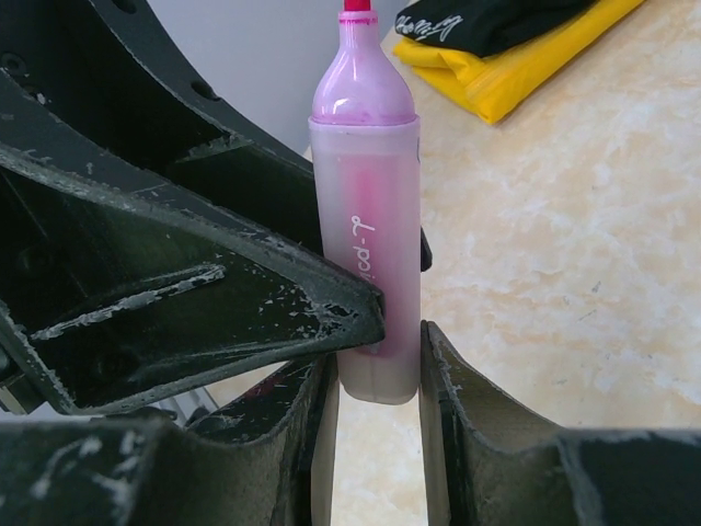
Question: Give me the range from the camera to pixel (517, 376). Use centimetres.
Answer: 37.1 centimetres

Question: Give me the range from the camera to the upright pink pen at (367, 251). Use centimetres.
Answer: 12.0 centimetres

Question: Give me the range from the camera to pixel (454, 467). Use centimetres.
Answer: 6.9 centimetres

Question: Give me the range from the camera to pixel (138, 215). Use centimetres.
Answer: 10.2 centimetres

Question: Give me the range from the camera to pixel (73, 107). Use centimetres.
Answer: 13.4 centimetres

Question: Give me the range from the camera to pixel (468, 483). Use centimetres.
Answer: 5.8 centimetres

